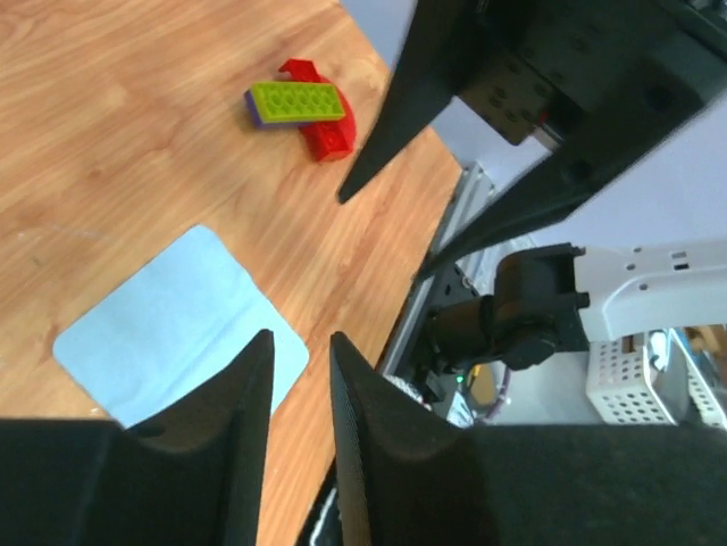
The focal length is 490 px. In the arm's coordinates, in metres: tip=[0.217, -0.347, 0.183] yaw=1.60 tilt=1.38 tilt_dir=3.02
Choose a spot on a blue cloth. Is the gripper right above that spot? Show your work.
Blue cloth: pixel (173, 324)
Spot straight below the gripper: (109, 416)
Error right in the image ~ 0.030 m
Error up in the image ~ 0.061 m
Image right, in the arm's axes = (cos(yaw), sin(yaw)) = (cos(1.60), sin(1.60)) = (-0.029, 1.000)
Image up, in the arm's axes = (-sin(yaw), cos(yaw)) = (-1.000, -0.029)
Move = error right * image right + error up * image up = 0.030 * (-0.029, 1.000) + 0.061 * (-1.000, -0.029) = (-0.062, 0.028) m
Target = tip + move = (0.217, -0.347) + (-0.062, 0.028) = (0.155, -0.319) m
Length of the move = sqrt((-0.062)**2 + 0.028**2) = 0.068 m
Lined up (within 0.02 m)? 0.068 >= 0.02, so no
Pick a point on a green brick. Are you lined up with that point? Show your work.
Green brick: pixel (290, 101)
Spot straight below the gripper: (109, 416)
Error right in the image ~ 0.091 m
Error up in the image ~ 0.268 m
Image right, in the arm's axes = (cos(yaw), sin(yaw)) = (cos(1.60), sin(1.60)) = (-0.029, 1.000)
Image up, in the arm's axes = (-sin(yaw), cos(yaw)) = (-1.000, -0.029)
Move = error right * image right + error up * image up = 0.091 * (-0.029, 1.000) + 0.268 * (-1.000, -0.029) = (-0.271, 0.083) m
Target = tip + move = (0.217, -0.347) + (-0.271, 0.083) = (-0.054, -0.264) m
Length of the move = sqrt((-0.271)**2 + 0.083**2) = 0.283 m
Lined up (within 0.02 m)? 0.283 >= 0.02, so no
